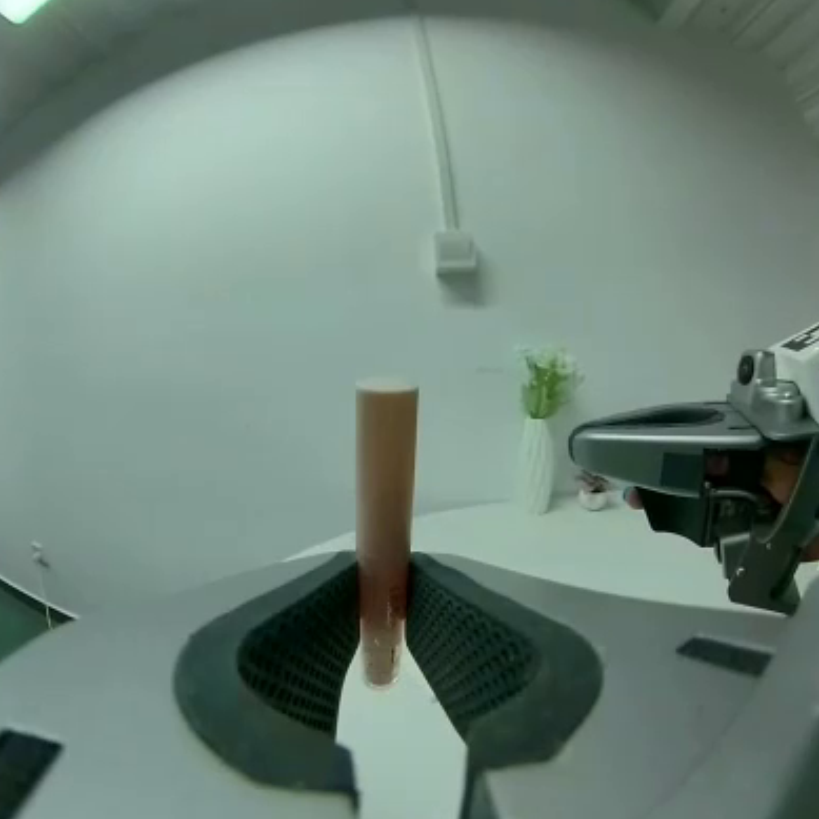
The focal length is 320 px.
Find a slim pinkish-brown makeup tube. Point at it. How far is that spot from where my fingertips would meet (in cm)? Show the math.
Where the fingertips would meet: at (399, 544), depth ≈ 11.0 cm
Slim pinkish-brown makeup tube: at (388, 493), depth ≈ 8.5 cm
Ahead = object depth - fingertip depth = 8.5 - 11.0 = -2.5 cm
Right of the fingertips ≈ -0.5 cm
Down from the fingertips ≈ -2.7 cm
Straight-line distance = √(ahead² + right² + down²) = √((-2.5)² + (-0.5)² + (-2.7)²) = 3.7 cm
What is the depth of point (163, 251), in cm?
74.5
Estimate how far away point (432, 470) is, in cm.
73.2
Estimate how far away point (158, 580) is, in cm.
85.7
